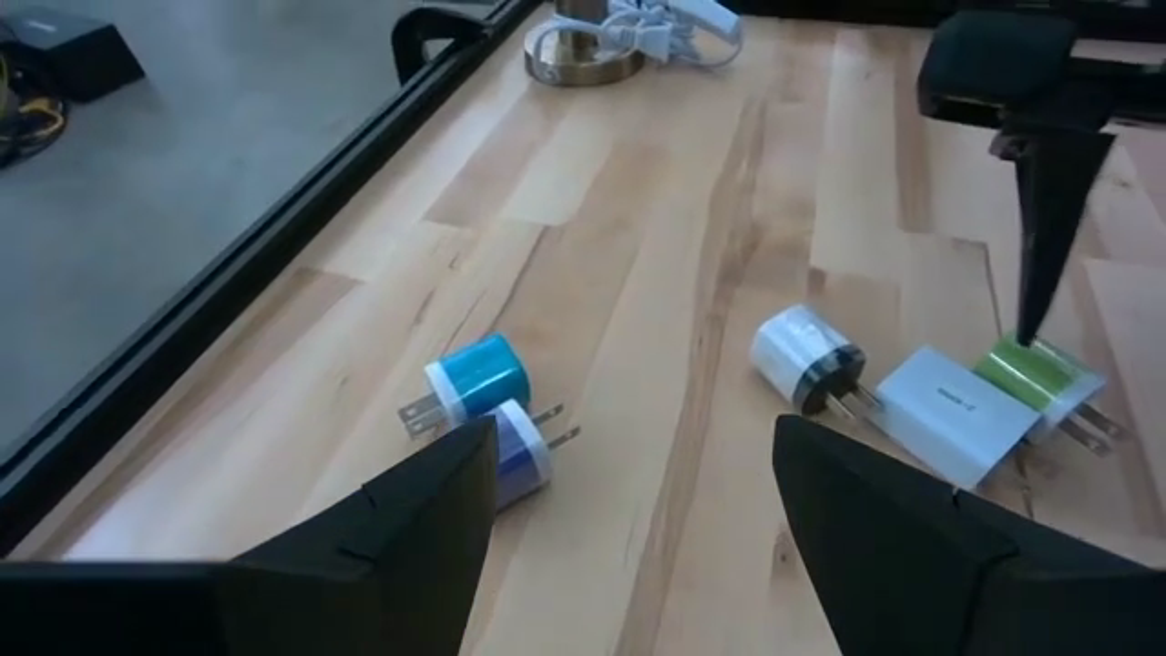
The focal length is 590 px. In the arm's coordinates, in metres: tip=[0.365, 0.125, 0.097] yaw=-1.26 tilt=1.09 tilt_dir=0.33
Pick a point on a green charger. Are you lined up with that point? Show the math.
Green charger: at (1046, 379)
Where the gripper would land if lowered straight down: (640, 625)
Offset right in the picture ~ 0.155 m
Offset up in the picture ~ 0.073 m
Picture right, in the arm's axes = (cos(yaw), sin(yaw)) = (cos(-1.26), sin(-1.26)) = (0.306, -0.952)
Picture up, in the arm's axes = (-sin(yaw), cos(yaw)) = (0.952, 0.306)
Move = offset right * picture right + offset up * picture up = 0.155 * (0.306, -0.952) + 0.073 * (0.952, 0.306) = (0.117, -0.125) m
New position = tip + move = (0.365, 0.125) + (0.117, -0.125) = (0.482, 0.000) m
Length of the move = sqrt(0.117**2 + (-0.125)**2) = 0.171 m
Lined up (within 0.02 m)? 0.171 >= 0.02, so no
